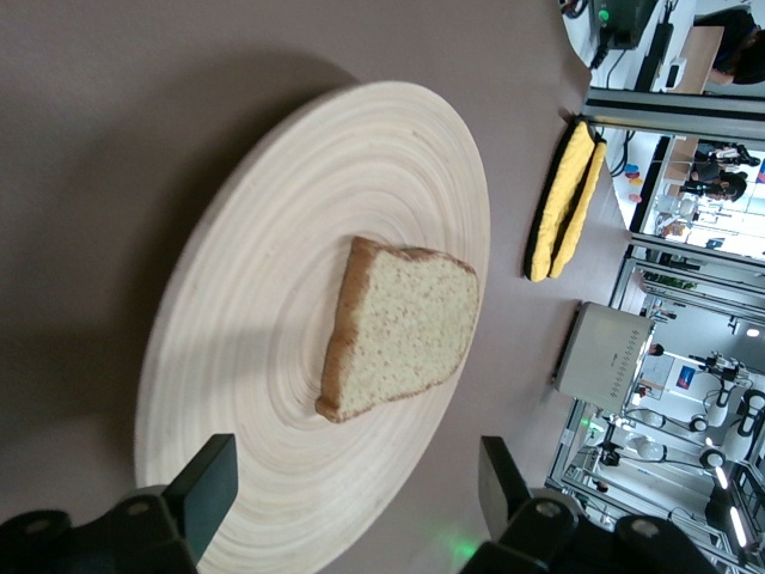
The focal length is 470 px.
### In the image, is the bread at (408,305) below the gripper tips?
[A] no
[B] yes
A

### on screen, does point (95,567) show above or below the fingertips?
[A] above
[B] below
B

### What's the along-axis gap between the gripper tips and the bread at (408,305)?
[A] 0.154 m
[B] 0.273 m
A

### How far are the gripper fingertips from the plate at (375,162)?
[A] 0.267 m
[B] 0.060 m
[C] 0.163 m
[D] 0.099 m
C

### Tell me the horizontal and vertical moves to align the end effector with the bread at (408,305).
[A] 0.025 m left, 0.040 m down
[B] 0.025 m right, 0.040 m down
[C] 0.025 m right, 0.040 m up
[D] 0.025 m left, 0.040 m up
C

